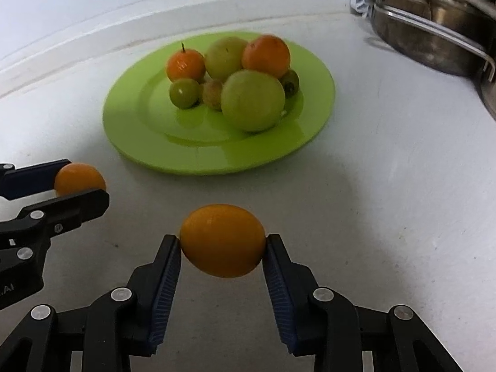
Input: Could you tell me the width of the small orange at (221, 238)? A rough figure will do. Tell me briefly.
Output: Close to 0.04 m.
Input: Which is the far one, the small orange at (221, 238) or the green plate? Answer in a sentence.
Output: The green plate is more distant.
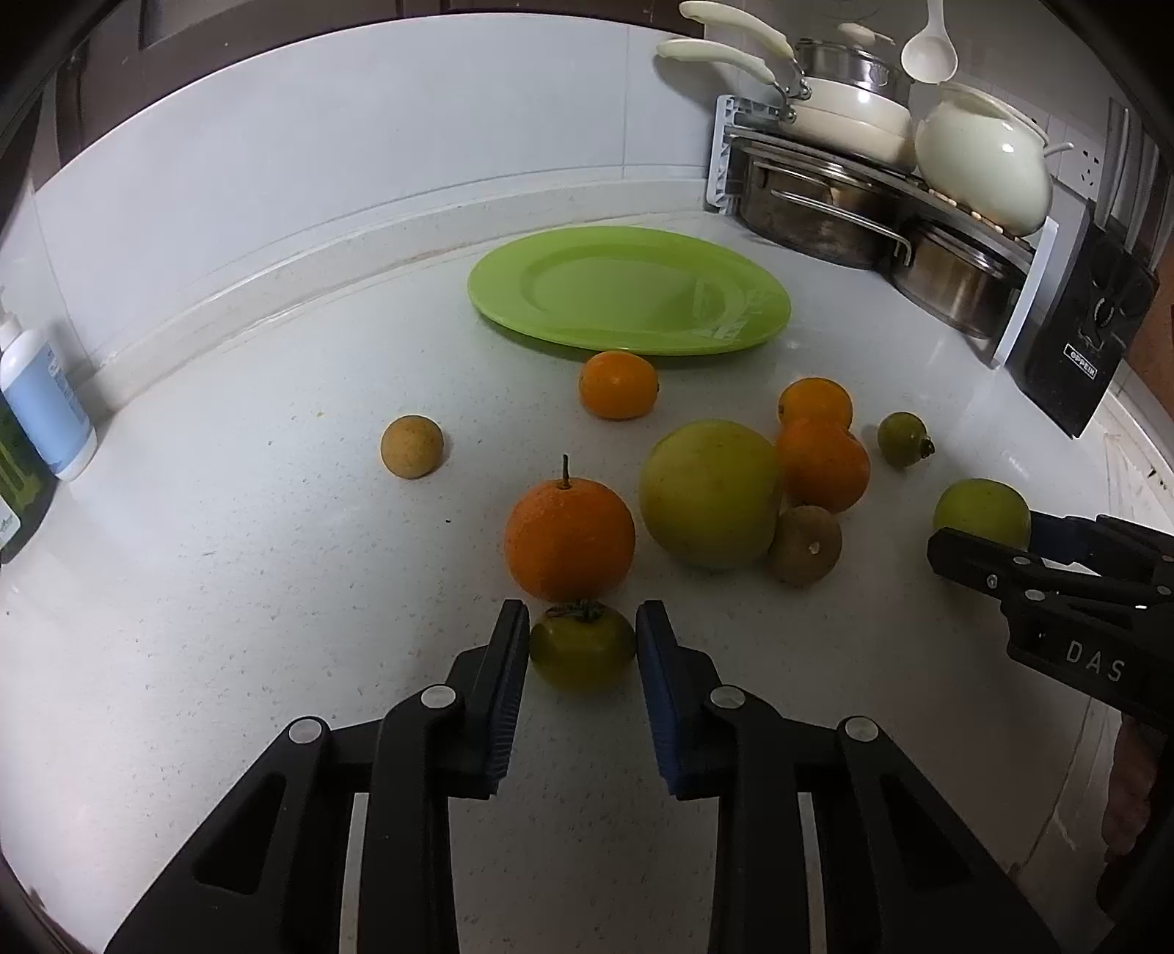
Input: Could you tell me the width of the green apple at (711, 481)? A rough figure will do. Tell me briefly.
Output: Close to 0.05 m.
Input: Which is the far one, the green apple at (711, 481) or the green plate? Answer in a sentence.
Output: The green plate is more distant.
